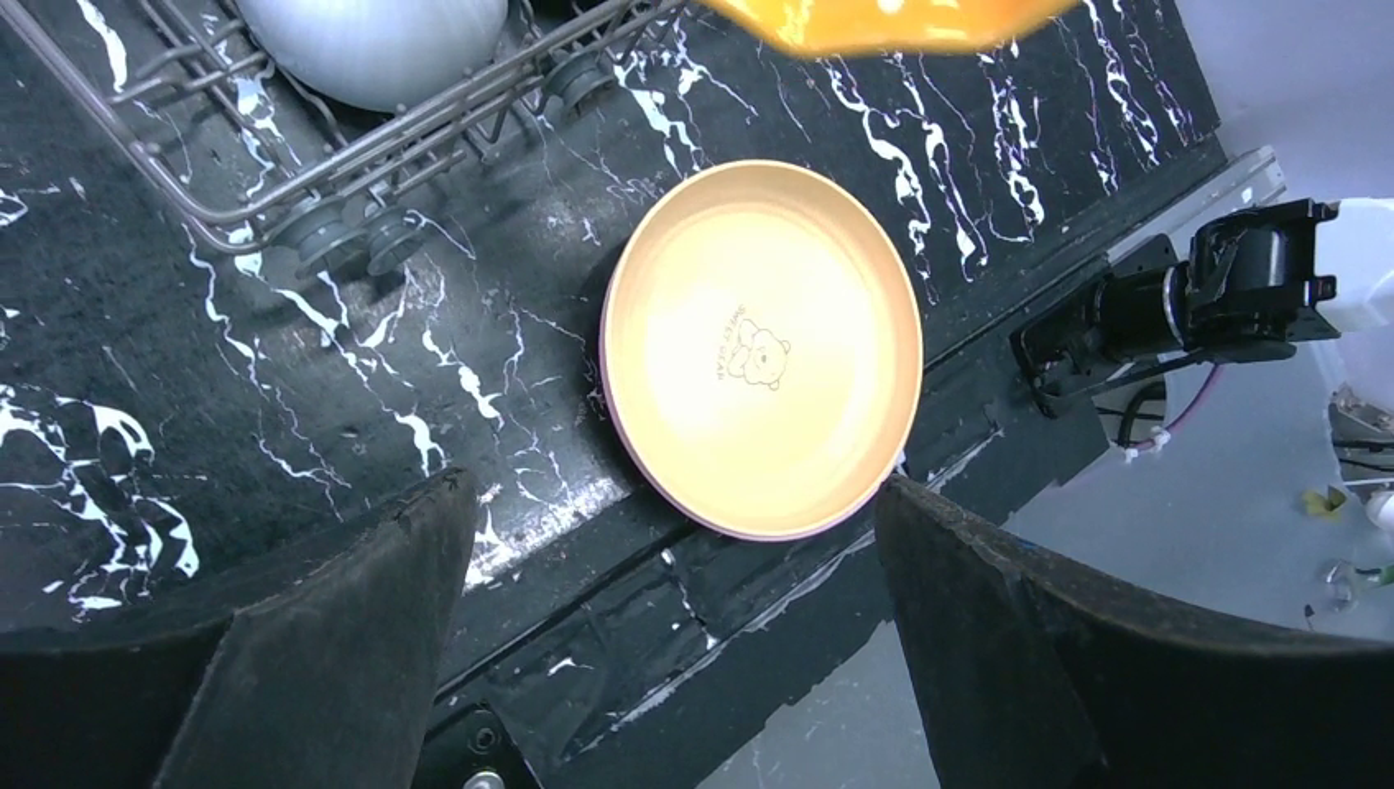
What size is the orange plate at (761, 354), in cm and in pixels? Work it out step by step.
Actual size ≈ 19.8 cm
Edge pixels: (761, 161), (761, 538)
Apparent size = 538 − 161 = 377 px
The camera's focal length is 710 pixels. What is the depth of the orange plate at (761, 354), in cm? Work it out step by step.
Distance = focal length × actual size ÷ apparent size = 710 × 19.8 ÷ 377 = 37.3 cm
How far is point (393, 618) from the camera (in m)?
0.108
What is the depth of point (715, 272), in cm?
38.7
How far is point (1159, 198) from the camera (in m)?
0.586
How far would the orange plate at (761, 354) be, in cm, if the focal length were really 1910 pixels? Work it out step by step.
Distance = focal length × actual size ÷ apparent size = 1910 × 19.8 ÷ 377 = 100.3 cm
